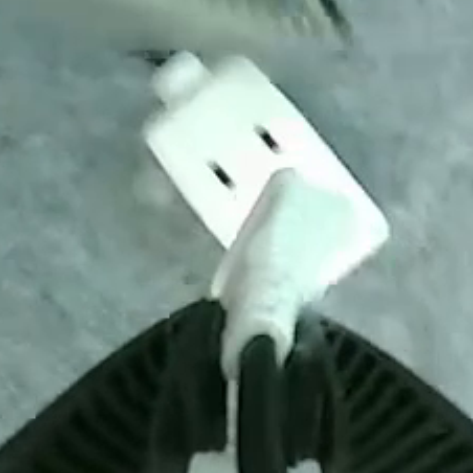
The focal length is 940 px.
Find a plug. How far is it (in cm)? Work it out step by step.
Location: (227, 130)
Edges: (198, 218), (308, 124)
Size in the image = sqrt((308 - 198)^2 + (218 - 124)^2) = 145 px
True size: about 2.9 cm
Distance = focal length * true size / size in the image = 940 * 2.9 / 145 = 18.8 cm
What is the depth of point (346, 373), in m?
0.115
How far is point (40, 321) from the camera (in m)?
0.205
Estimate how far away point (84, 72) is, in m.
0.206
